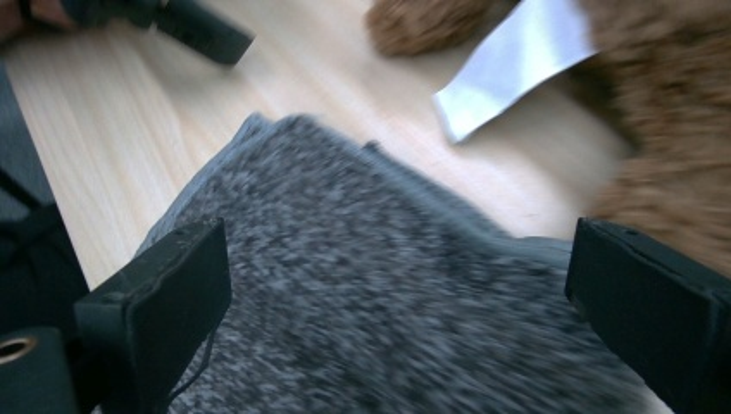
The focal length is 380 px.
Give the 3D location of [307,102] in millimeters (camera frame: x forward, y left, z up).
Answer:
(184, 28, 51)

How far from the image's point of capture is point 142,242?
15.3 centimetres

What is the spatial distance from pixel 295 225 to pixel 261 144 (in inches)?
1.70

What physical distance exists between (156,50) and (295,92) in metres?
0.088

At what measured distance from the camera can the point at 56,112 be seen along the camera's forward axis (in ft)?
0.618

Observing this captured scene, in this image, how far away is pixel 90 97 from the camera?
19.2 cm

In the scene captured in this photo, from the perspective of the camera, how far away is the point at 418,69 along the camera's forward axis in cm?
19.1

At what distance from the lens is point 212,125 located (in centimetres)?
18.0

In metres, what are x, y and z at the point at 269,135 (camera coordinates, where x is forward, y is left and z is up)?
(0.170, 0.043, 0.032)

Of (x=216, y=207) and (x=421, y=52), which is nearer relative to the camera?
(x=216, y=207)

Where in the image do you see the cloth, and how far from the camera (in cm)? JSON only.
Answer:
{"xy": [388, 292], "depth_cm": 13.5}

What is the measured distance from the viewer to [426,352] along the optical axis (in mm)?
124

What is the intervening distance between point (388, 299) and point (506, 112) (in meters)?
0.105

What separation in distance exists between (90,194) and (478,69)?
18.2cm

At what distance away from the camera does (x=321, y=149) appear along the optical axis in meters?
0.165

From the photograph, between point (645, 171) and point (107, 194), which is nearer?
point (645, 171)

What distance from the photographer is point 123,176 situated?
0.552 ft
